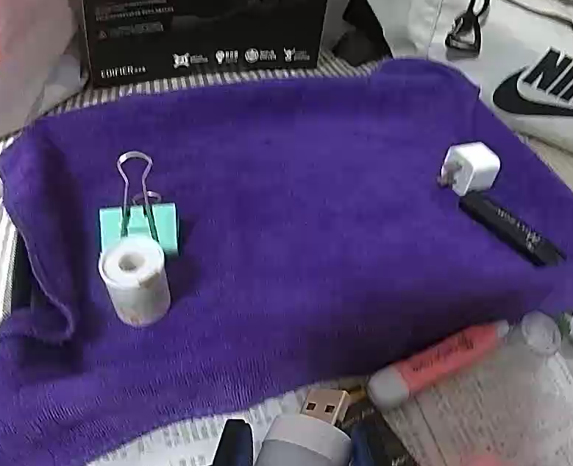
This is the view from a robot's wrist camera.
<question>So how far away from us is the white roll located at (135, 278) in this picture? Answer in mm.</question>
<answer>183 mm</answer>
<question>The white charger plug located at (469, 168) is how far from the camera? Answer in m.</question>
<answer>0.280 m</answer>
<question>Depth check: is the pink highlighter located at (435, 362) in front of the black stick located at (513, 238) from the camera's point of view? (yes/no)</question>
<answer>Yes</answer>
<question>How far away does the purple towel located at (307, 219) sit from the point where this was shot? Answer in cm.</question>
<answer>26.0 cm</answer>
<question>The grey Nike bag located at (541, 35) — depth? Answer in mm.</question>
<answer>318 mm</answer>
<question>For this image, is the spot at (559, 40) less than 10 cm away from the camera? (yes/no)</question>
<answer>No</answer>
